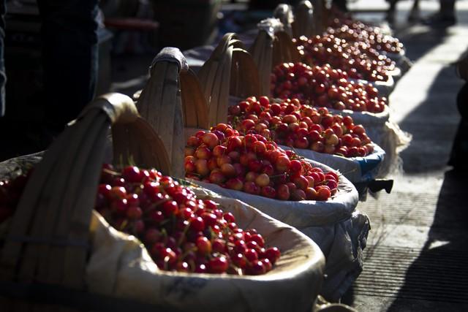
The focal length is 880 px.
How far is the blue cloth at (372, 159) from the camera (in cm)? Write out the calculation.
Opposite edges: (360, 172), (385, 152)
Physical size ≈ 14.1 cm
Apparent size = √((385 − 360)² + (172 − 152)²) = 32 px
Depth = focal length × physical size ÷ apparent size = 880 × 14.1 ÷ 32 = 387.8 cm
